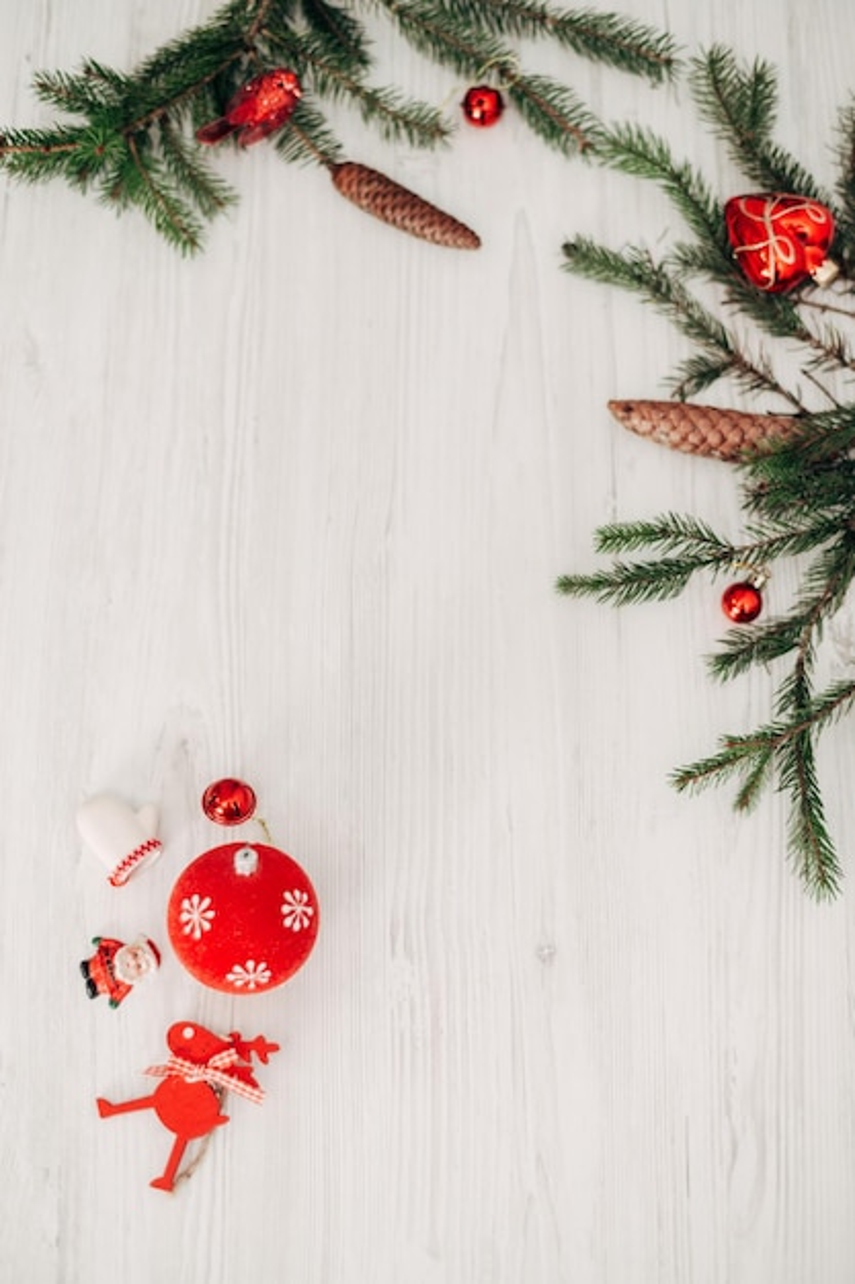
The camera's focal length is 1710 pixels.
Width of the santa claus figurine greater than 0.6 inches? Yes.
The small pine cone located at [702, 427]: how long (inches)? About 4.0 inches.
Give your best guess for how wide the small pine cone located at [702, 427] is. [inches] About 1.0 inches.
